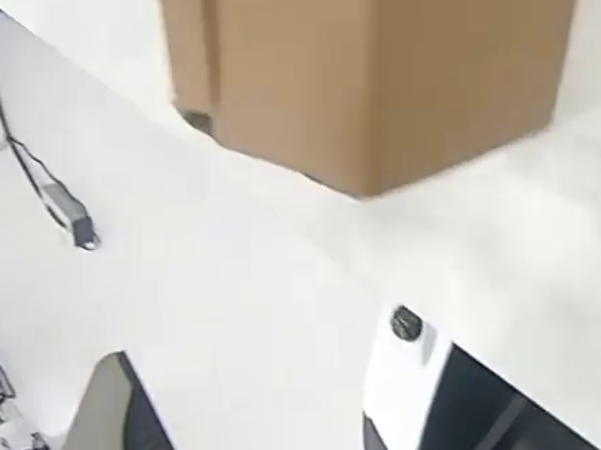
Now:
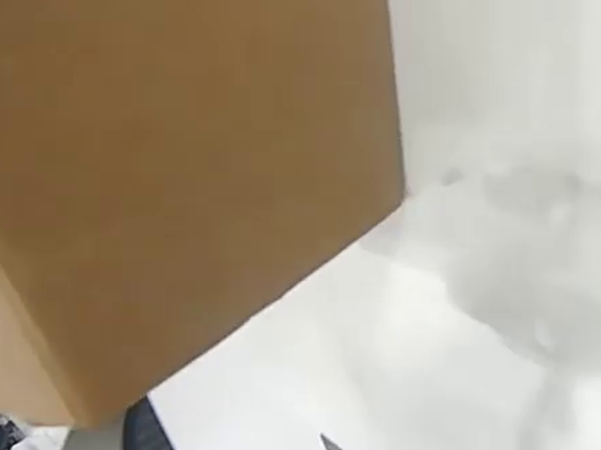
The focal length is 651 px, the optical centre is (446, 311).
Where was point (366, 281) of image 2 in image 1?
[518, 162]
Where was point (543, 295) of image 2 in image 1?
out of view
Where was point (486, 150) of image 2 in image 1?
out of view
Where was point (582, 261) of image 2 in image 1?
out of view
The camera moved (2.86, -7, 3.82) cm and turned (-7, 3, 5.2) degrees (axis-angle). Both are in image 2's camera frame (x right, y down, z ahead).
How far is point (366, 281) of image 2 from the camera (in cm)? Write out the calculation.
Match in image 1: (518, 162)
Lens distortion: small
With the camera's turn undone = (518, 162) rotated by (7, -3, -5.2) degrees = (468, 72)
Disparity in y = 72 - 281 = -209 px
Pixels from centre = 72 - 311 = -239 px
Depth = (focal length * move down - pixels from centre * move ahead) / disparity = (651 * (-7) - (-239) * 3.82) / (-209) = (-4557 - (-912.98)) / (-209) = -3644.02 / (-209) = 17.4 cm
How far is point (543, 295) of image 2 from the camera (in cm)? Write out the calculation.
Match in image 1: out of view, so can't triangulate
Depth by eye: about 14.2 cm
